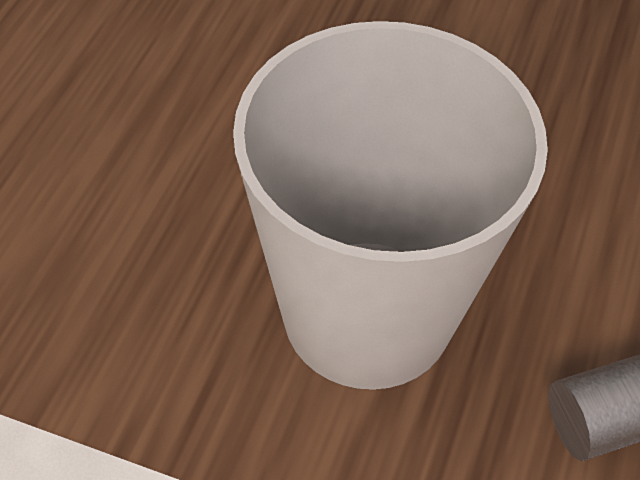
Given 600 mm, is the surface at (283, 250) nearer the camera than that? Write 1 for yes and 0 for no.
1
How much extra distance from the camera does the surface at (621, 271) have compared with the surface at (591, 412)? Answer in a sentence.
The surface at (621, 271) sits 61 mm further back.
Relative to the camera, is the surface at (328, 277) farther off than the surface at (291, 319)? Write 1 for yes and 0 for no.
0
